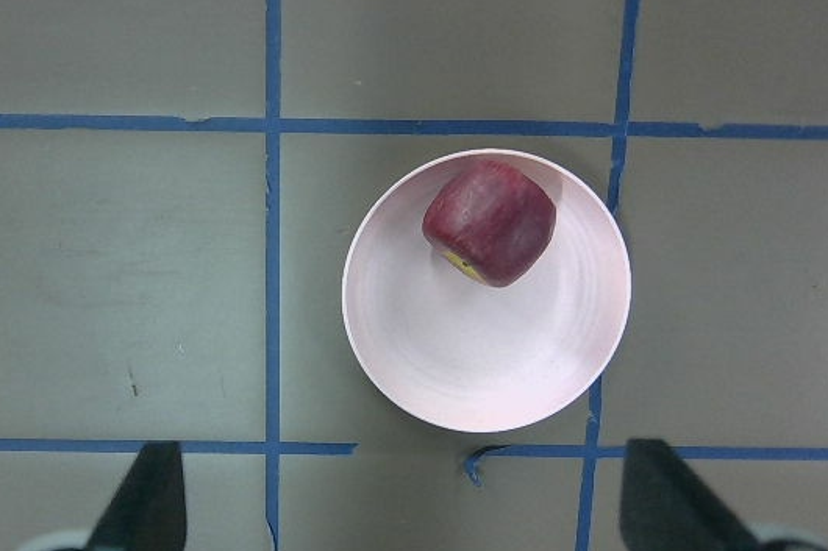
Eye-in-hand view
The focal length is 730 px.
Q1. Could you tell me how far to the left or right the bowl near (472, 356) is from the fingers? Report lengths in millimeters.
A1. 69 millimeters right

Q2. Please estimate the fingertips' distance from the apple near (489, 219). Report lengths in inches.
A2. Roughly 11.7 inches

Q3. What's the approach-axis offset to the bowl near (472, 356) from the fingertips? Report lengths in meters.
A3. Roughly 0.356 meters

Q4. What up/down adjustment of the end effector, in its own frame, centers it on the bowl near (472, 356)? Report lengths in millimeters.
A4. 89 millimeters down

